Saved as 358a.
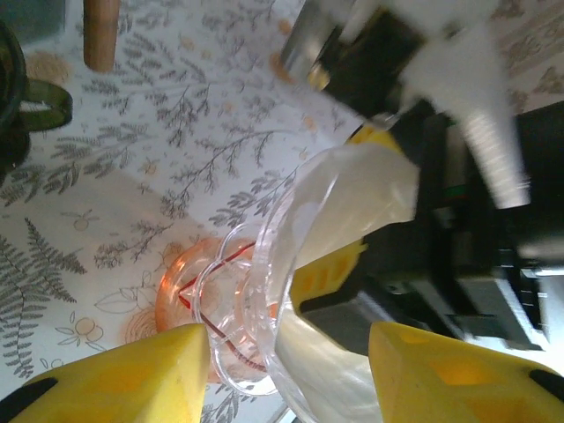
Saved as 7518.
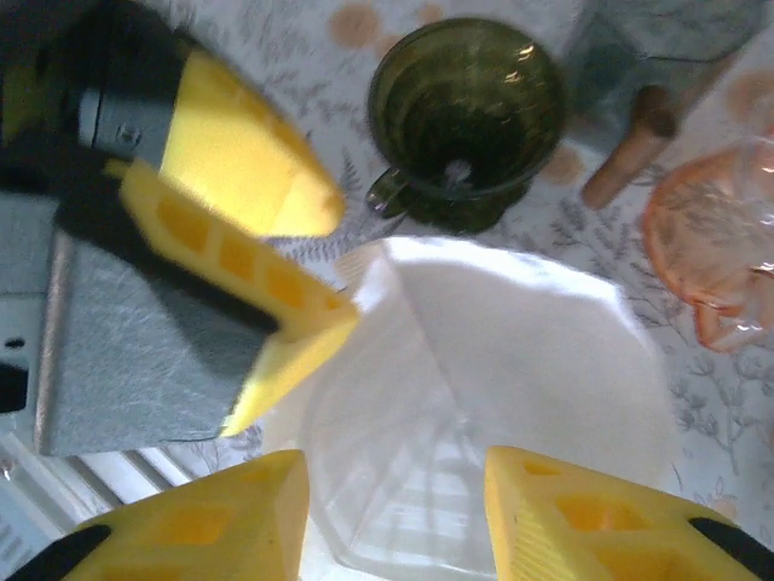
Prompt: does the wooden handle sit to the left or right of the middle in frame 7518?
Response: right

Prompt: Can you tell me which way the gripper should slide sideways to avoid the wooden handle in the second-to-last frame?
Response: right

